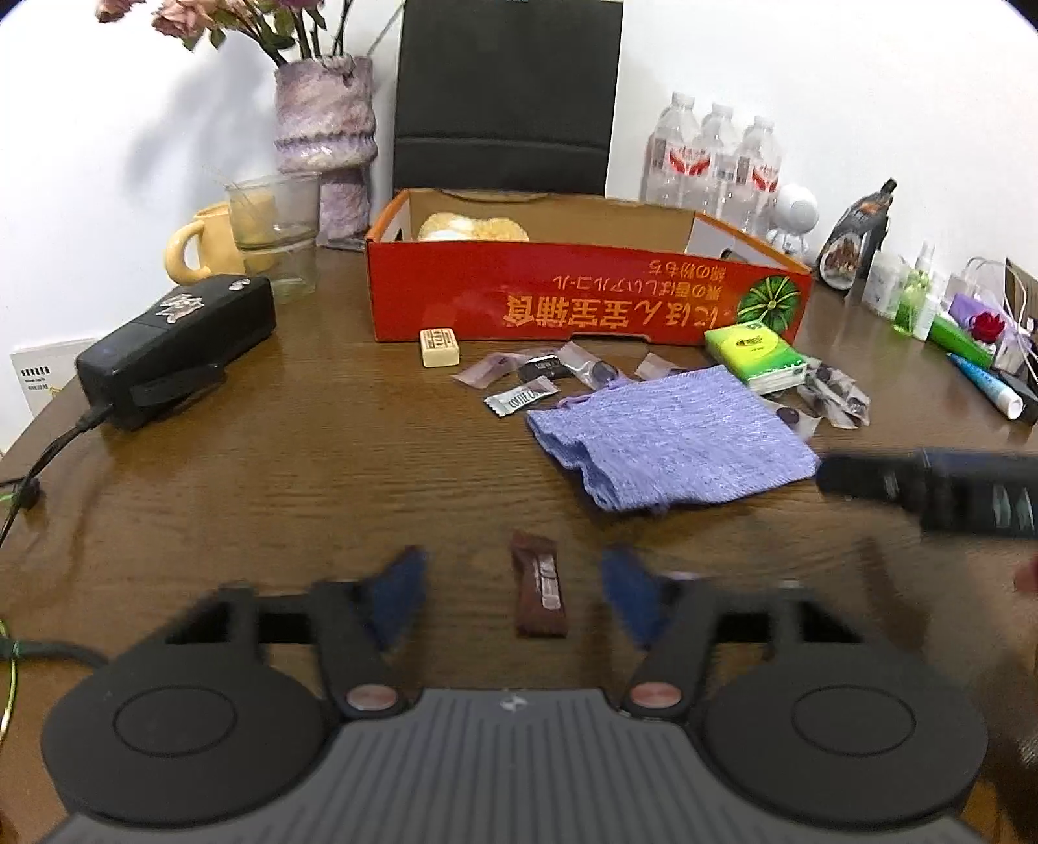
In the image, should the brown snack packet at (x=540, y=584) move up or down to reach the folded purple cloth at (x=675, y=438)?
up
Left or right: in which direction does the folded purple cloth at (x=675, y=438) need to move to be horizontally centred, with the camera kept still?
left
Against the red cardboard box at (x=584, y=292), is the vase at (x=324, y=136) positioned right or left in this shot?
left
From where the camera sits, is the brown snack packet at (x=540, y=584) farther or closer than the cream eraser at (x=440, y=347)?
closer
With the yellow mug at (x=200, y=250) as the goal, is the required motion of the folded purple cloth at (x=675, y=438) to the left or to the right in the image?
left
